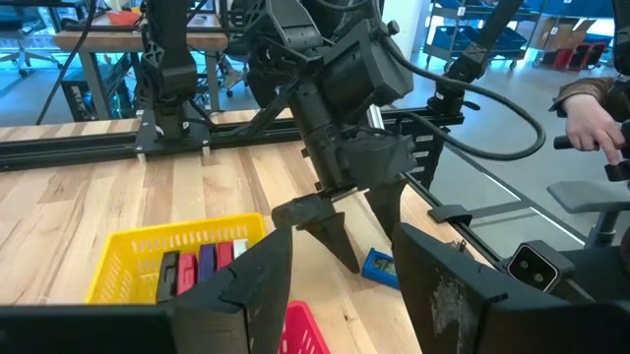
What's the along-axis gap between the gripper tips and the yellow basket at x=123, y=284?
16.0 cm.
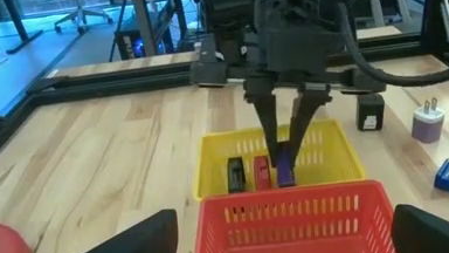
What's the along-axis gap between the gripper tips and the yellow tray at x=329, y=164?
29.5 cm.
